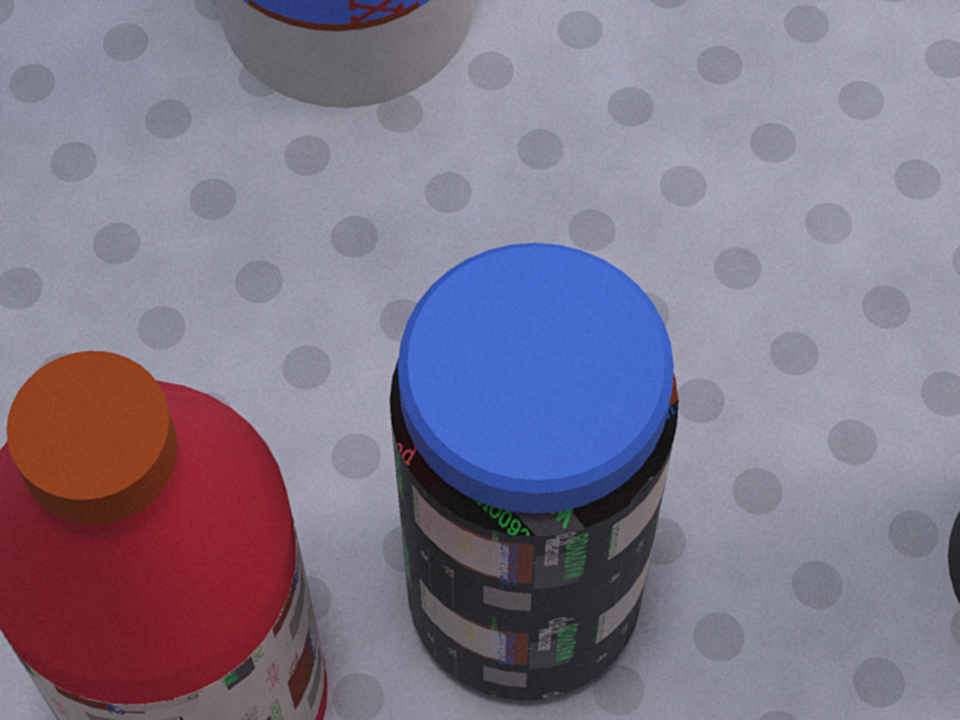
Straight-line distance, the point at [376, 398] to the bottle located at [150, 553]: eighteen centimetres.
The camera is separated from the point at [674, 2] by sixty-six centimetres.
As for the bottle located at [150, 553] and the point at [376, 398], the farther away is the point at [376, 398].
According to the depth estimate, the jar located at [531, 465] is forty-four centimetres from the camera.
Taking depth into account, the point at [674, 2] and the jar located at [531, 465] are twenty-six centimetres apart.
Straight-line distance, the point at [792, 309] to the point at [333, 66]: fifteen centimetres.
